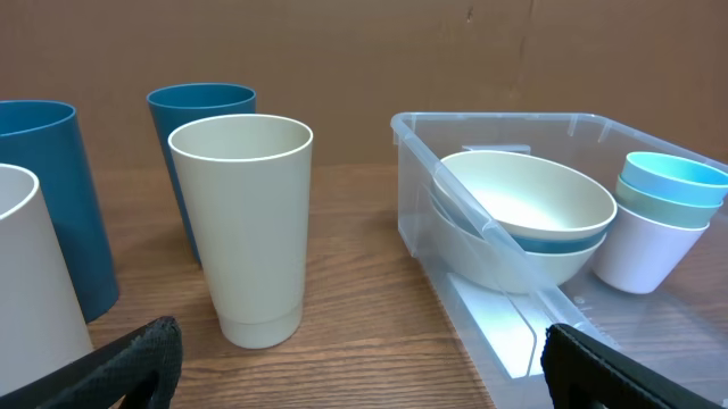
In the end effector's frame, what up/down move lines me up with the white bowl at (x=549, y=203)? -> 4.1 inches down
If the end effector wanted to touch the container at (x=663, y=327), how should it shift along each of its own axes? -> 10.7 inches right; 6.9 inches down; 7.1 inches forward
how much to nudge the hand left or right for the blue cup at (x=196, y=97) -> 6.2 inches left
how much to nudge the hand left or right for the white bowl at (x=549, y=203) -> 7.9 inches right
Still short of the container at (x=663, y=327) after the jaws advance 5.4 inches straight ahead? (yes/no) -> Yes
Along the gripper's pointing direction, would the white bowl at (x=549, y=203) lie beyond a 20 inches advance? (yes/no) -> No
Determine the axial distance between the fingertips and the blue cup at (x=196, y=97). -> Approx. 11.1 inches
